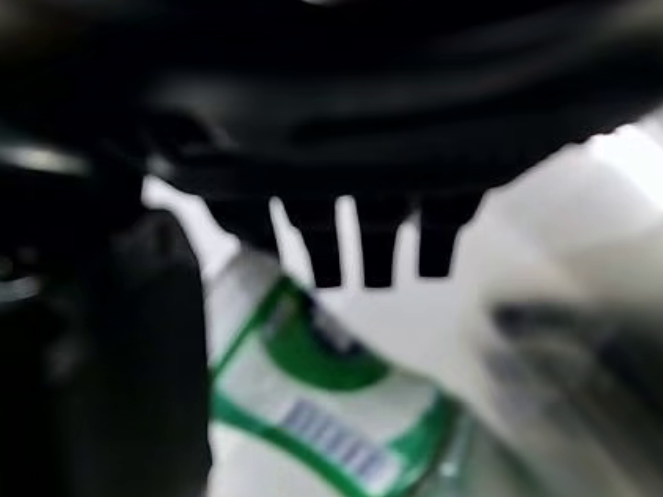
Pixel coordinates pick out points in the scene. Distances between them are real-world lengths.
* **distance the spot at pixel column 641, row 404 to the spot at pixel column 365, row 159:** 113 millimetres
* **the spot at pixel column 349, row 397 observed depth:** 125 millimetres
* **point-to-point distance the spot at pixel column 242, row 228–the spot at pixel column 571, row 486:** 112 millimetres
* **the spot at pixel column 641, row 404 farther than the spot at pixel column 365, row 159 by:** 56 millimetres
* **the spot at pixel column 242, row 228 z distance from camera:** 122 millimetres
